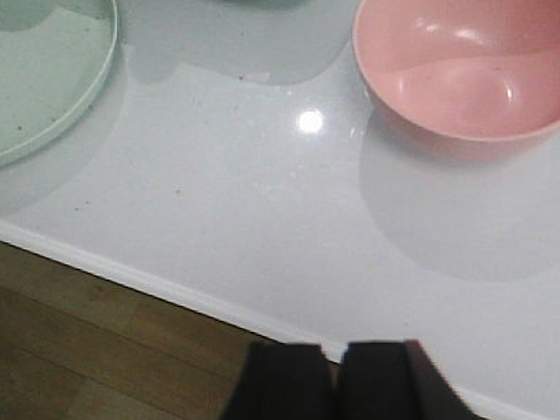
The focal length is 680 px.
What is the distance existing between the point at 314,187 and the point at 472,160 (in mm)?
90

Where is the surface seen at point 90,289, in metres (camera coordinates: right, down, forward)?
(-0.331, 0.139, 1.212)

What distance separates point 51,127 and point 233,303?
145mm

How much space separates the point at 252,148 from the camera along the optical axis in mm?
403

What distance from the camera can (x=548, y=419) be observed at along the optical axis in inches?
12.58

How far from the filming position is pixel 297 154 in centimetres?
39.9

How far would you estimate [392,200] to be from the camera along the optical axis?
14.97 inches

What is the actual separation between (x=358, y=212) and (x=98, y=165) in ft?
0.51

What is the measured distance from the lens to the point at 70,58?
1.428 ft

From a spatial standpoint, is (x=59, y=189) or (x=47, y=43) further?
(x=47, y=43)

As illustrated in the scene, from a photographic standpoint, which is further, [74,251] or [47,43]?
[47,43]

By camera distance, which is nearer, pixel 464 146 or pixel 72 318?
pixel 464 146

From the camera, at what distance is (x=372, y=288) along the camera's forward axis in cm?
35.7

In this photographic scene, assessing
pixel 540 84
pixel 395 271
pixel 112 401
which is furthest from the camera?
pixel 112 401

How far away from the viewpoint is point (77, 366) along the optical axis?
1153mm

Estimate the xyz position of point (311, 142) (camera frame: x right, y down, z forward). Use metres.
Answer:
(0.019, -0.040, 0.402)

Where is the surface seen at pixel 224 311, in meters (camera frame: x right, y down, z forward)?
(-0.029, 0.054, 0.359)

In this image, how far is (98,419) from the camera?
1.11 meters

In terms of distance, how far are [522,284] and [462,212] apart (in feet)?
0.17

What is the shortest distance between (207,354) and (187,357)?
32 millimetres

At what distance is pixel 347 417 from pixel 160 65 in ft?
1.22

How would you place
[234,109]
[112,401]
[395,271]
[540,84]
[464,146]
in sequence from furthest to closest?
[112,401] > [234,109] > [540,84] > [395,271] > [464,146]

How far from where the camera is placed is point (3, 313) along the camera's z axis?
121.0 centimetres
